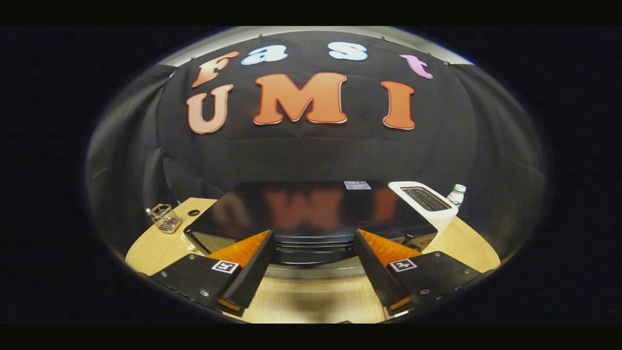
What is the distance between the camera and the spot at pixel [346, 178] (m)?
About 0.683 metres from the camera.
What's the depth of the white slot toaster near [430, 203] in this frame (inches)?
Close to 12.3 inches.
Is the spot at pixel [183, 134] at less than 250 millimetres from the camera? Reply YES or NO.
NO
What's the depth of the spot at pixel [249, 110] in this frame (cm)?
It's about 56.5 centimetres away.
